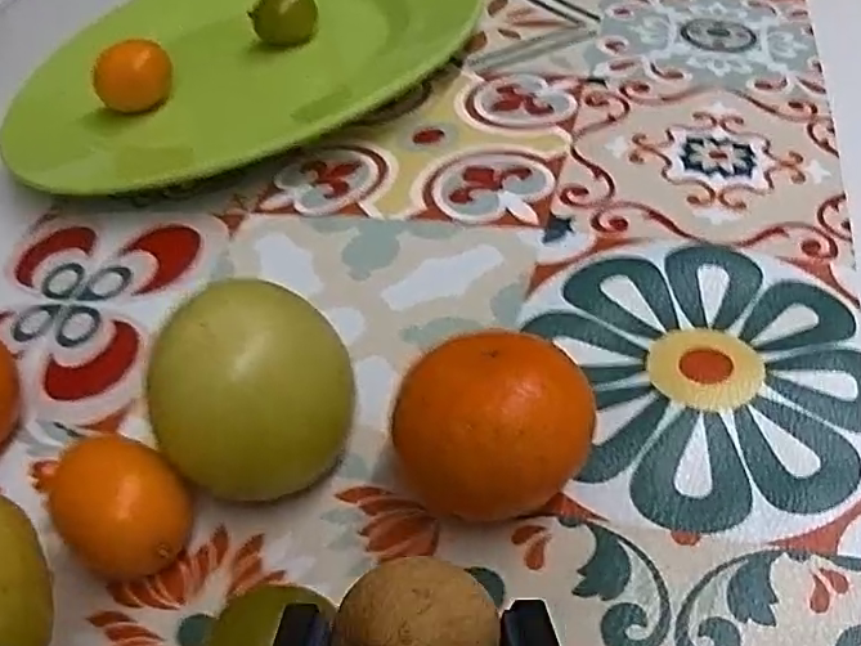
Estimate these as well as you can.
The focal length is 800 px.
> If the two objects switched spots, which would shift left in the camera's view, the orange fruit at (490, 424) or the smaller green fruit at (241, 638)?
The orange fruit
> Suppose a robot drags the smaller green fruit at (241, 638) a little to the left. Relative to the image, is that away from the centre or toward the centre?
Away from the centre
